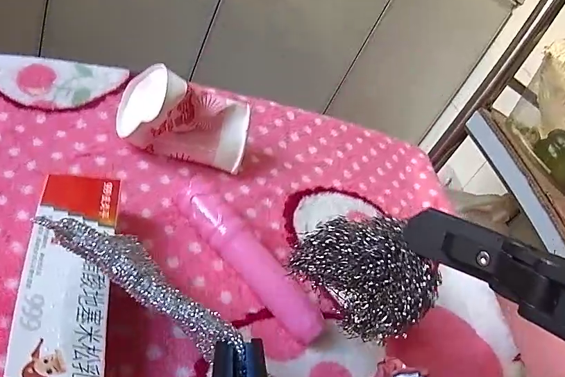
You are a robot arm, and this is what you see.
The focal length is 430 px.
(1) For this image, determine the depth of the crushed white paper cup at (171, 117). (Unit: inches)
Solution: 10.3
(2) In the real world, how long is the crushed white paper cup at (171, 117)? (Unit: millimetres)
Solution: 91
